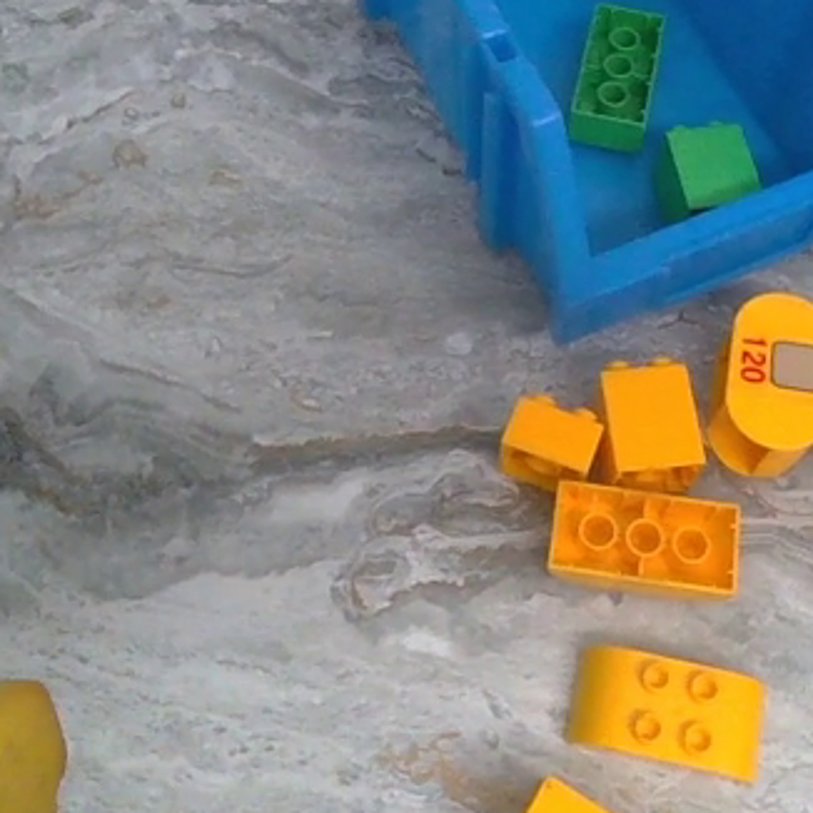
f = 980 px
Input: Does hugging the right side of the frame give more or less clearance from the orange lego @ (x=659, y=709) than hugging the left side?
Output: less
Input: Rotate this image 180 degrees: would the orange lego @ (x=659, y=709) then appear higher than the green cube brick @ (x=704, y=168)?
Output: yes
